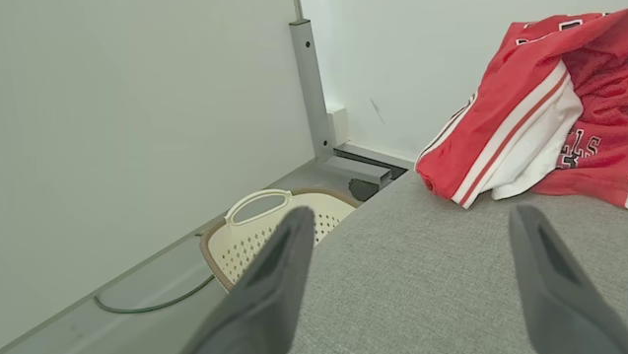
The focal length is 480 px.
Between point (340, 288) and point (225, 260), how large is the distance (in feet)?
1.676

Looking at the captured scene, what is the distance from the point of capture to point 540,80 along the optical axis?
334mm

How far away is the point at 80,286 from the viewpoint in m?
0.801

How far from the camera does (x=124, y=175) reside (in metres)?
0.815

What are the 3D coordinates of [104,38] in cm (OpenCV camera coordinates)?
(-29.4, -19.6, 75.2)

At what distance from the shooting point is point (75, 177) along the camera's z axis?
763 mm

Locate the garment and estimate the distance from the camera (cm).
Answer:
(583, 114), 36.0 cm

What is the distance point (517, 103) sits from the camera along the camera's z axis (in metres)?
0.342

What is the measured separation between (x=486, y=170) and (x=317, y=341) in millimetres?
180

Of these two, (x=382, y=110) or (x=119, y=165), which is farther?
(x=382, y=110)

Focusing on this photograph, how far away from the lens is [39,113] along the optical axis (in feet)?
2.348

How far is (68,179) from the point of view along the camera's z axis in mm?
758

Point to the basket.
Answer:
[267, 228]

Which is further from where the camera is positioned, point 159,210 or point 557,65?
point 159,210

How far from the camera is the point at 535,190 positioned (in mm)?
353

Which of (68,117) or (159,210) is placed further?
(159,210)

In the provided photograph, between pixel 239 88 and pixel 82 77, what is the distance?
0.874 feet

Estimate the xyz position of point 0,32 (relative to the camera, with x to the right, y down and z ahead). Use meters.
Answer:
(-0.383, -0.178, 0.666)

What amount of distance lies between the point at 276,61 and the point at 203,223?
341 mm
